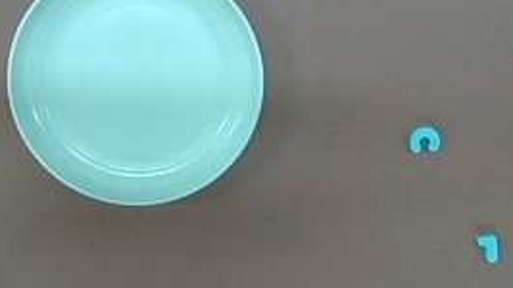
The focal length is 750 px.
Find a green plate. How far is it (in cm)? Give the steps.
Pixel: (133, 64)
Endpoints: (8, 80), (262, 80)
Span in pixels = 262 - 8 = 254 px
True span: about 19.7 cm
Depth = focal length * true span / span in pixels = 750 * 19.7 / 254 = 58.2 cm
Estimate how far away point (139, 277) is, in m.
0.64
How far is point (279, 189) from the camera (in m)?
0.62
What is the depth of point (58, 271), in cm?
63.7
